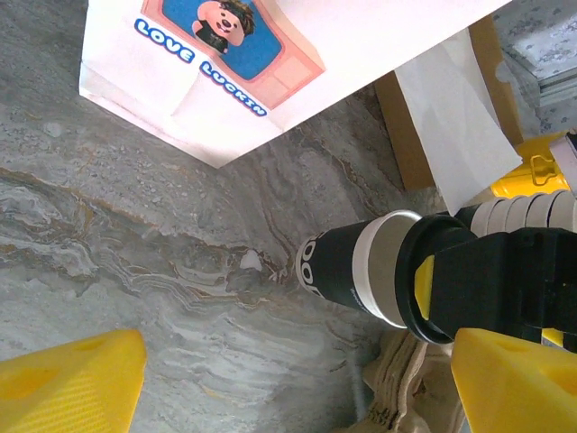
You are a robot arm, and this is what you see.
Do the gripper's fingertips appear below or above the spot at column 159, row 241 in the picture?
below
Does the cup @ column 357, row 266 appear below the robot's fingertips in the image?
no
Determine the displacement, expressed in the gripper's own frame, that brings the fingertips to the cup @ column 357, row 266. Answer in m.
right by 0.044 meters; down by 0.071 meters; forward by 0.147 meters
